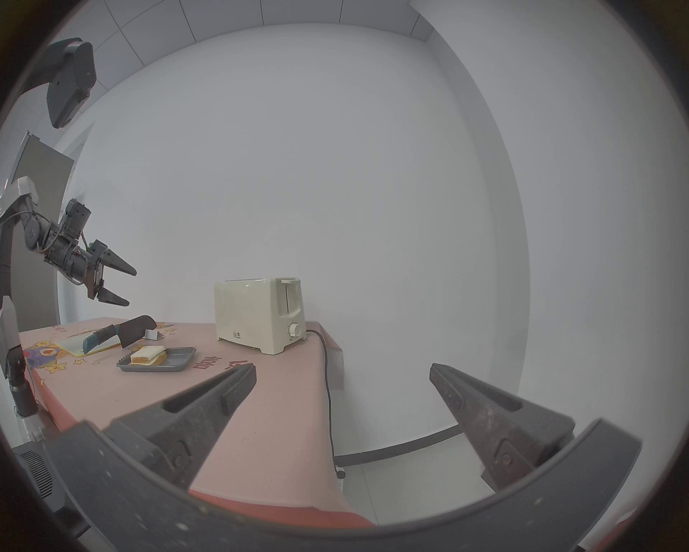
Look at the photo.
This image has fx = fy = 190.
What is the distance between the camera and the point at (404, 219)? 687 mm.
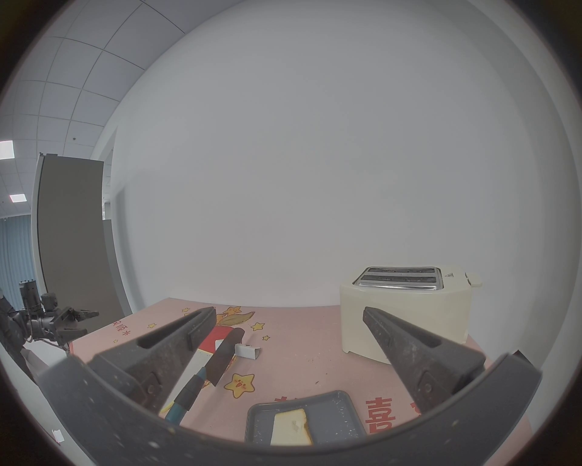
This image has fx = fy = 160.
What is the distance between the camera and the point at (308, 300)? 500 mm.
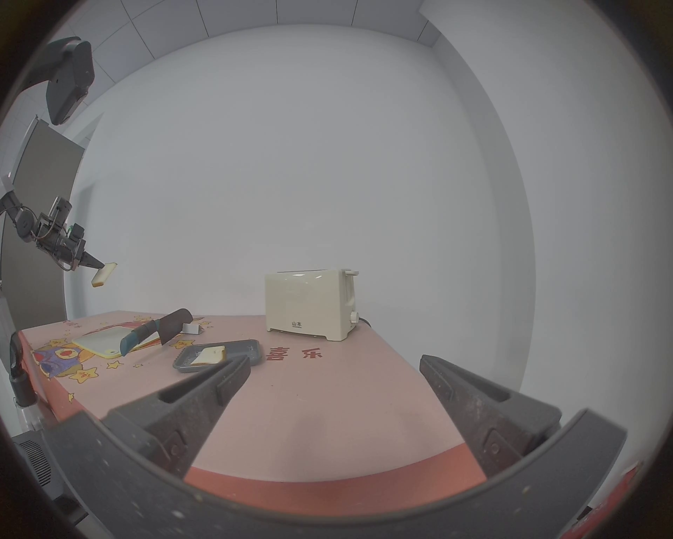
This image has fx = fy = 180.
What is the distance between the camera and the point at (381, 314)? 710 mm.
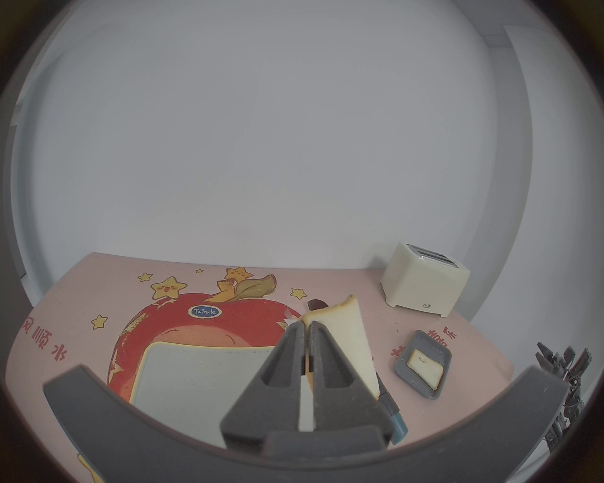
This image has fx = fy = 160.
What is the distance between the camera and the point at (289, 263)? 503 mm.
